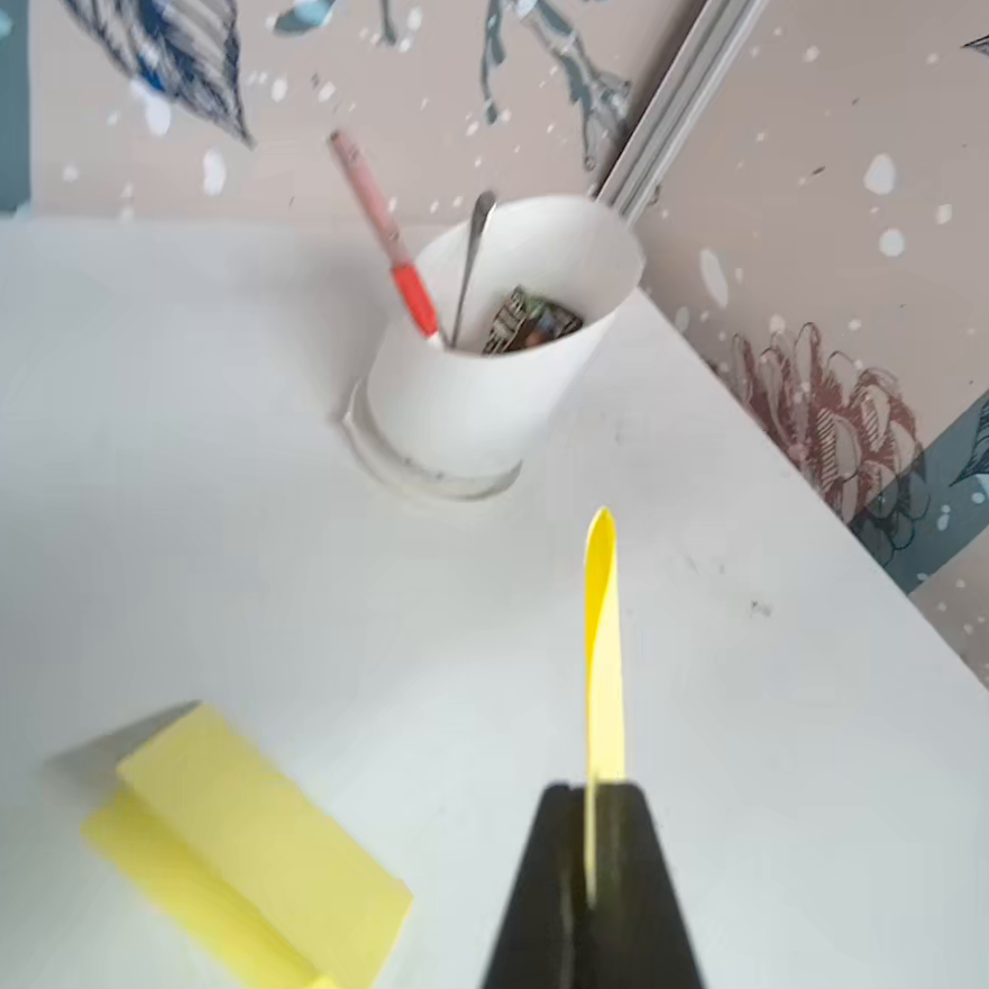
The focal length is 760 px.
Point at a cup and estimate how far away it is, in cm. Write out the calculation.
Location: (450, 414)
Endpoints: (395, 480), (574, 195)
Span in pixels = sqrt((574 - 395)^2 + (480 - 195)^2) = 337 px
Real span: about 19.7 cm
Distance from the camera = focal length * real span / span in pixels = 760 * 19.7 / 337 = 44.4 cm
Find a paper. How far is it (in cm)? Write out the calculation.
Location: (232, 854)
Endpoints: (130, 756), (373, 981)
Span in pixels = sqrt((373 - 130)^2 + (981 - 756)^2) = 331 px
Real span: about 11.9 cm
Distance from the camera = focal length * real span / span in pixels = 760 * 11.9 / 331 = 27.3 cm
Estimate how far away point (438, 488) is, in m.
0.46
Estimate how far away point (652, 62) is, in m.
0.84
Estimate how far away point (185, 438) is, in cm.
41.6
